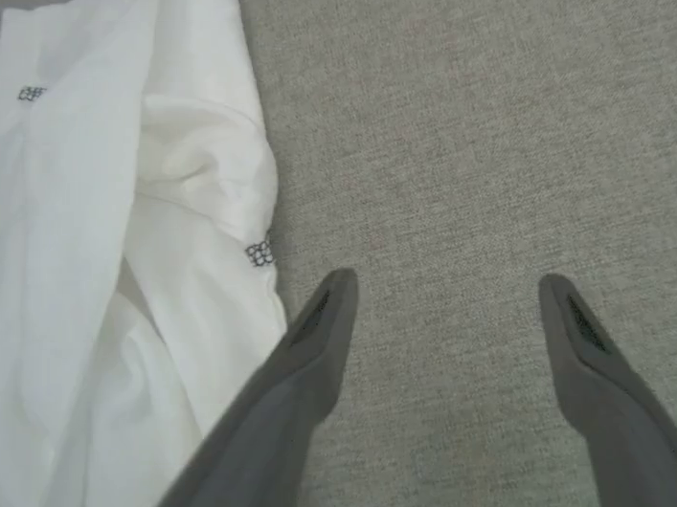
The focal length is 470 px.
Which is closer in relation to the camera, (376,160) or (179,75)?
(376,160)

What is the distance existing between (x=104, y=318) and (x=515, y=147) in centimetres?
13.5

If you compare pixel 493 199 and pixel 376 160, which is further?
pixel 376 160

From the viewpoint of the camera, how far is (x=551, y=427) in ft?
0.386

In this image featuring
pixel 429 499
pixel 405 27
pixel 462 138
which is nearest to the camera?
pixel 429 499

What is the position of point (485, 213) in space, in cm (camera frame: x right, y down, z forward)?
(4.4, -1.2, 13.9)

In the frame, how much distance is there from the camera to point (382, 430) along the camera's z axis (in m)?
0.136

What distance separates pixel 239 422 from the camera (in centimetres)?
7.4

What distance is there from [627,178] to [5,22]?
288mm

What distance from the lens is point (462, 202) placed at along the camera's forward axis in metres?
0.143

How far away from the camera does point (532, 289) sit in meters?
0.128

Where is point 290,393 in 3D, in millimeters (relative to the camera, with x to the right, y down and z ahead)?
(-7, 22, 79)

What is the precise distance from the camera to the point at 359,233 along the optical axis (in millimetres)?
154

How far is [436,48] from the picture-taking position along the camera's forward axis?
162mm

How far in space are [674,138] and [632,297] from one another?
0.162ft

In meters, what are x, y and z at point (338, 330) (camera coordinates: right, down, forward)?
(0.000, 0.015, 0.094)

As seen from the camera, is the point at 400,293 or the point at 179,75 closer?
the point at 400,293

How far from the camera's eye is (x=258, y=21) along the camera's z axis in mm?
203

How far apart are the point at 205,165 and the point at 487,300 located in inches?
4.08

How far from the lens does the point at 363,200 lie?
15.7 centimetres

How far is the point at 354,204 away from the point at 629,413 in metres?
0.107

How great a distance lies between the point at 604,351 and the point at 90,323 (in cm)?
14.2

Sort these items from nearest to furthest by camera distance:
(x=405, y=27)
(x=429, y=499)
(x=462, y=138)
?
(x=429, y=499) < (x=462, y=138) < (x=405, y=27)
